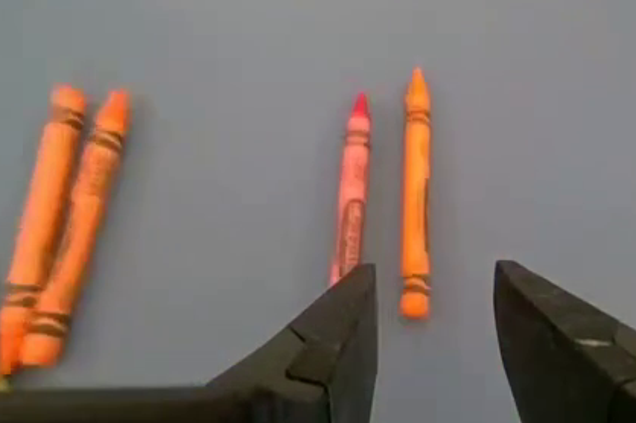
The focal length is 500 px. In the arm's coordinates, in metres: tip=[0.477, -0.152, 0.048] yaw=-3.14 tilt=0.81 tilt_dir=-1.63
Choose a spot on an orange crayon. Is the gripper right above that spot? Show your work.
Orange crayon: at (416, 186)
Going straight down, the gripper lands at: (409, 337)
Gap right in the picture ~ 0.002 m
Gap up in the picture ~ 0.047 m
Picture right, in the arm's axes = (cos(yaw), sin(yaw)) = (cos(-3.14), sin(-3.14)) = (-1.000, -0.002)
Picture up, in the arm's axes = (-sin(yaw), cos(yaw)) = (0.002, -1.000)
Move = gap right * picture right + gap up * picture up = 0.002 * (-1.000, -0.002) + 0.047 * (0.002, -1.000) = (-0.002, -0.047) m
Target = tip + move = (0.477, -0.152) + (-0.002, -0.047) = (0.475, -0.199) m
Distance to move = sqrt((-0.002)**2 + (-0.047)**2) = 0.047 m
Lined up (within 0.02 m)? 0.047 >= 0.02, so no
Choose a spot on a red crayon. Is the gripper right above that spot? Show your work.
Red crayon: at (352, 197)
Going straight down, the gripper lands at: (409, 337)
Gap right in the picture ~ -0.019 m
Gap up in the picture ~ 0.042 m
Picture right, in the arm's axes = (cos(yaw), sin(yaw)) = (cos(-3.14), sin(-3.14)) = (-1.000, -0.002)
Picture up, in the arm's axes = (-sin(yaw), cos(yaw)) = (0.002, -1.000)
Move = gap right * picture right + gap up * picture up = -0.019 * (-1.000, -0.002) + 0.042 * (0.002, -1.000) = (0.019, -0.042) m
Target = tip + move = (0.477, -0.152) + (0.019, -0.042) = (0.496, -0.194) m
Distance to move = sqrt(0.019**2 + (-0.042)**2) = 0.046 m
Lined up (within 0.02 m)? 0.046 >= 0.02, so no
